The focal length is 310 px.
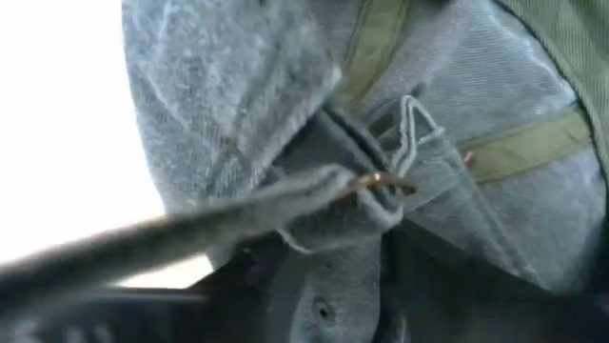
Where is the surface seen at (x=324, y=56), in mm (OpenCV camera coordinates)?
(5, -35, 90)

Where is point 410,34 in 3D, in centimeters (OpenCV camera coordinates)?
(3.3, -4.5, 9.9)

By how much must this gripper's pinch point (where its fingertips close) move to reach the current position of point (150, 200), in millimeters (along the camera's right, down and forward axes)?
(-68, -10, 3)

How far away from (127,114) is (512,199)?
133 mm

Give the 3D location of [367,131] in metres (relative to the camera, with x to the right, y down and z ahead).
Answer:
(0.018, -0.013, 0.092)

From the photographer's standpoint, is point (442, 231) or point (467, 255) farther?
point (442, 231)

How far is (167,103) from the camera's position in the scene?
0.095m

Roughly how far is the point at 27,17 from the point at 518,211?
0.175 m

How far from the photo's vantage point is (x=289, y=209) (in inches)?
3.45

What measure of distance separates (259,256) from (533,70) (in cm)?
10.0

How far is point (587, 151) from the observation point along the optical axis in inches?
3.88

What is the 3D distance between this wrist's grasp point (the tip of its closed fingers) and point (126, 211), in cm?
7.7

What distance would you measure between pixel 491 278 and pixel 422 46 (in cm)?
7.2

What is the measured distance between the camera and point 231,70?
8.9 centimetres

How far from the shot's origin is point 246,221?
0.089 meters

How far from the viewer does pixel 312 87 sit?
8.8 centimetres

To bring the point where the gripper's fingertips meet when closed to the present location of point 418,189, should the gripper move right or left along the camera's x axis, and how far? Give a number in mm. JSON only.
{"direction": "right", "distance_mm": 24}

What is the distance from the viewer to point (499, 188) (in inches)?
3.82

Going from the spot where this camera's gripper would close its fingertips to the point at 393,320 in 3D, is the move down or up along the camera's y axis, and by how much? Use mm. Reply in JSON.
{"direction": "down", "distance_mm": 25}

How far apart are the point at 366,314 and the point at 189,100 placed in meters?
0.085

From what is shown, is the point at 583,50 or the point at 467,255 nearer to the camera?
the point at 467,255

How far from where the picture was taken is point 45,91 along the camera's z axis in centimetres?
10.8

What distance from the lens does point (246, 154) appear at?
0.294 ft

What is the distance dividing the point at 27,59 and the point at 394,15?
0.126 metres
